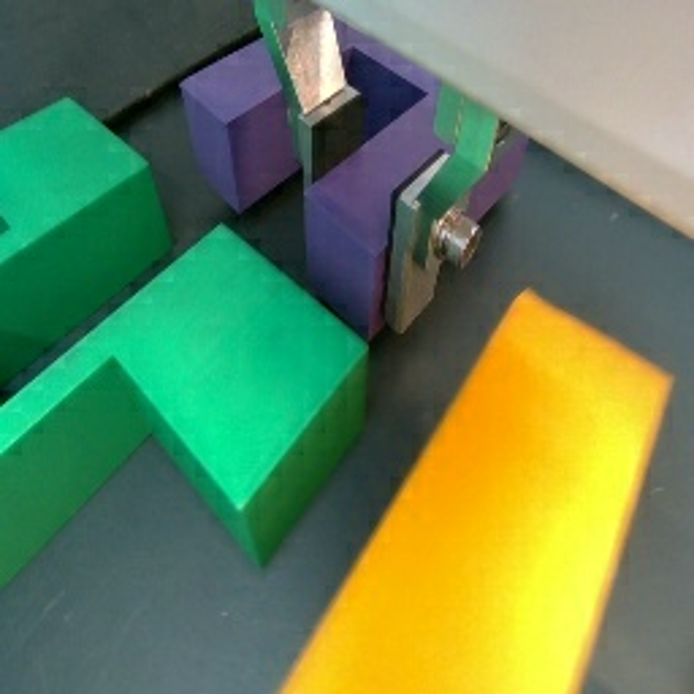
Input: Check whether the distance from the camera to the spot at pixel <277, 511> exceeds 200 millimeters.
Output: no
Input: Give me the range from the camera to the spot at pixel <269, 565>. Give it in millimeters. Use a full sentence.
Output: From the look of it, the spot at pixel <269, 565> is 114 millimeters from the camera.
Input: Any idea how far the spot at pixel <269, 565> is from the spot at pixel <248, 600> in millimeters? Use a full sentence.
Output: From the spot at pixel <269, 565> to the spot at pixel <248, 600> it is 8 millimeters.
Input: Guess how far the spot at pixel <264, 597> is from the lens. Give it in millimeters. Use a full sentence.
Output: The image puts the spot at pixel <264, 597> at a depth of 110 millimeters.
